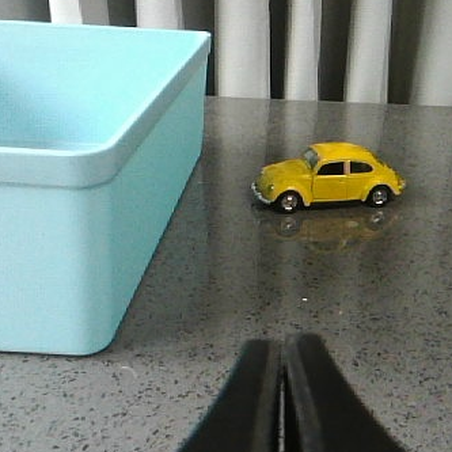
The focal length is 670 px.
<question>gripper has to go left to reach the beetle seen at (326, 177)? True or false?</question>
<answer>false</answer>
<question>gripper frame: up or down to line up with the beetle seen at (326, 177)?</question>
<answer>down</answer>
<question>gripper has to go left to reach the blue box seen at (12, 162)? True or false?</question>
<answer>true</answer>
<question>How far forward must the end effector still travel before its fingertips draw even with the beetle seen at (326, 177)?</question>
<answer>~0.349 metres</answer>
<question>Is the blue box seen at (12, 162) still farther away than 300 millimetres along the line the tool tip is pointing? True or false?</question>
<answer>false</answer>
